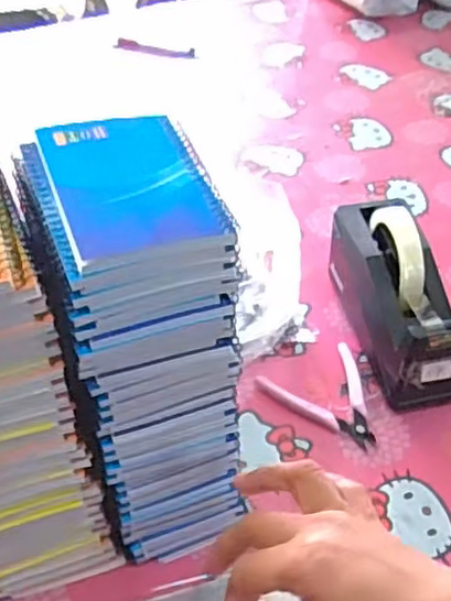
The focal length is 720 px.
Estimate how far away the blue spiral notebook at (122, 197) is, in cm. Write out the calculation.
Edges: (36, 131), (233, 232)
Physical span across the view ≈ 12.5 cm
Span in pixels = √((233 − 36)² + (232 − 131)²) = 221 px
Depth = focal length × physical span / span in pixels = 720 × 12.5 / 221 = 40.7 cm
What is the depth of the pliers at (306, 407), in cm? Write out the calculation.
Edges: (337, 346), (376, 442)
Physical span across the view ≈ 9.6 cm
Span in pixels = √((376 − 337)² + (442 − 346)²) = 104 px
Depth = focal length × physical span / span in pixels = 720 × 9.6 / 104 = 66.5 cm
